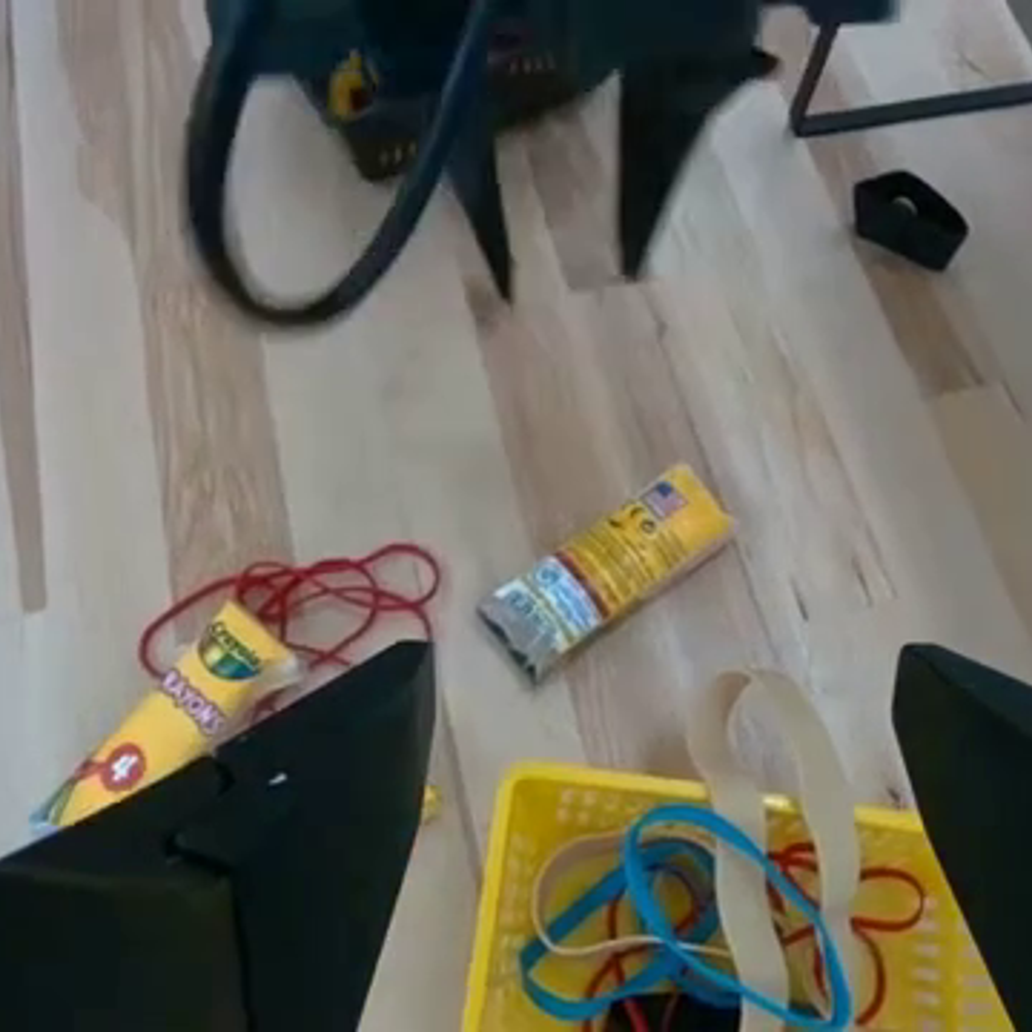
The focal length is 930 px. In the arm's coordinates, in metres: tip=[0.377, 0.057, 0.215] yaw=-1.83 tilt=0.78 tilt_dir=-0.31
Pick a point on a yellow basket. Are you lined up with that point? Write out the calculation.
Yellow basket: at (563, 801)
Spot straight below the gripper: (582, 843)
Error right in the picture: about -0.007 m
Error up in the picture: about 0.010 m
Picture right, in the arm's axes = (cos(yaw), sin(yaw)) = (cos(-1.83), sin(-1.83)) = (-0.256, -0.967)
Picture up, in the arm's axes = (-sin(yaw), cos(yaw)) = (0.967, -0.256)
Move = error right * picture right + error up * picture up = -0.007 * (-0.256, -0.967) + 0.010 * (0.967, -0.256) = (0.011, 0.004) m
Target = tip + move = (0.377, 0.057) + (0.011, 0.004) = (0.388, 0.061) m
Length of the move = sqrt(0.011^2 + 0.004^2) = 0.012 m
Lined up (within 0.02 m)? 0.012 < 0.02, so yes
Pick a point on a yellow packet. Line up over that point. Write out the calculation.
Yellow packet: at (666, 531)
Spot straight below the gripper: (582, 843)
Error right in the picture: about 0.030 m
Error up in the picture: about 0.107 m
Picture right, in the arm's axes = (cos(yaw), sin(yaw)) = (cos(-1.83), sin(-1.83)) = (-0.256, -0.967)
Picture up, in the arm's axes = (-sin(yaw), cos(yaw)) = (0.967, -0.256)
Move = error right * picture right + error up * picture up = 0.030 * (-0.256, -0.967) + 0.107 * (0.967, -0.256) = (0.096, -0.056) m
Target = tip + move = (0.377, 0.057) + (0.096, -0.056) = (0.473, 0.001) m
Length of the move = sqrt(0.096^2 + (-0.056)^2) = 0.111 m
Lined up already (within 0.02 m)? 0.111 >= 0.02, so no
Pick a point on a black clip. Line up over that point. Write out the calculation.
Black clip: at (907, 216)
Spot straight below the gripper: (582, 843)
Error right in the picture: about 0.143 m
Error up in the picture: about 0.260 m
Picture right, in the arm's axes = (cos(yaw), sin(yaw)) = (cos(-1.83), sin(-1.83)) = (-0.256, -0.967)
Picture up, in the arm's axes = (-sin(yaw), cos(yaw)) = (0.967, -0.256)
Move = error right * picture right + error up * picture up = 0.143 * (-0.256, -0.967) + 0.260 * (0.967, -0.256) = (0.215, -0.205) m
Target = tip + move = (0.377, 0.057) + (0.215, -0.205) = (0.592, -0.148) m
Length of the move = sqrt(0.215^2 + (-0.205)^2) = 0.297 m
Lined up already (within 0.02 m)? 0.297 >= 0.02, so no
